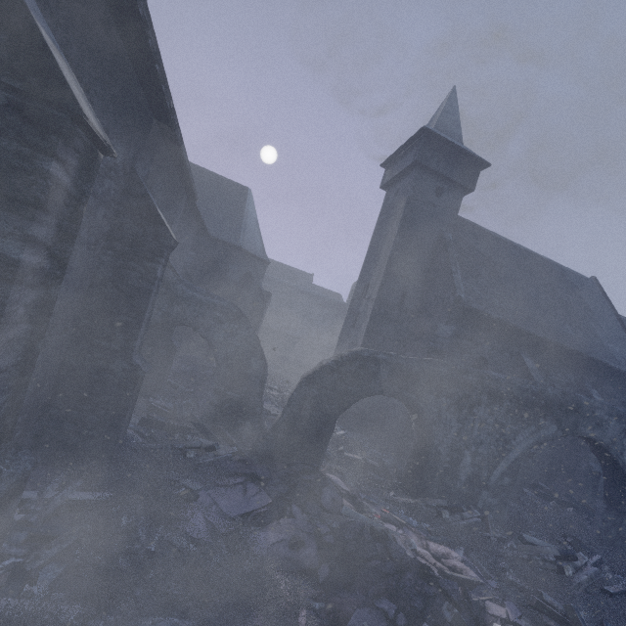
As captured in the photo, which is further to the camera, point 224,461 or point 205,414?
point 205,414

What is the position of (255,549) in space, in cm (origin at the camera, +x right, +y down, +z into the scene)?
(-98, 404, 535)

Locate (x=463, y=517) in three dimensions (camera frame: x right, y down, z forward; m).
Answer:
(4.27, 5.83, 8.90)

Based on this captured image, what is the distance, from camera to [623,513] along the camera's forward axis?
10.5m

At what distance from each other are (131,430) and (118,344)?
3175mm

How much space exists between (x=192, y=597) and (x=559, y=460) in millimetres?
18209

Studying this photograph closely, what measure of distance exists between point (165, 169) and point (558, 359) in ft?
60.3

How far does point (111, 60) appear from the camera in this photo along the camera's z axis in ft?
14.6

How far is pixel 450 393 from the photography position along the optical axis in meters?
9.29

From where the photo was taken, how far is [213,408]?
30.2 feet

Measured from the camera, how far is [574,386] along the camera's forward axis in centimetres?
1562

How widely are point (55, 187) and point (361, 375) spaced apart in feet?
25.4

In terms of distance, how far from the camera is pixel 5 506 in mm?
2543

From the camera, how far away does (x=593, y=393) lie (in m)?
15.2

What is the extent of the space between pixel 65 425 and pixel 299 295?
34.6 meters

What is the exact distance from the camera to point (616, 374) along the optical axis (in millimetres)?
16328

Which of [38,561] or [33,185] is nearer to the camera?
[33,185]

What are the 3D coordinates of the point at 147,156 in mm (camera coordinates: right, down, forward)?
(-3540, -3352, 6684)

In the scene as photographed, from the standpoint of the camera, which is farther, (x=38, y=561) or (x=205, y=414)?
(x=205, y=414)

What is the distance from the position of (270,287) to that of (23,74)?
122 feet

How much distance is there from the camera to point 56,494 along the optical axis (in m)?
5.08

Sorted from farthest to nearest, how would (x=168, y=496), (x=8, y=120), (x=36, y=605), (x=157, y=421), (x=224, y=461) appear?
(x=157, y=421), (x=224, y=461), (x=168, y=496), (x=36, y=605), (x=8, y=120)

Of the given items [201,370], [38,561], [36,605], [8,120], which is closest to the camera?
[8,120]
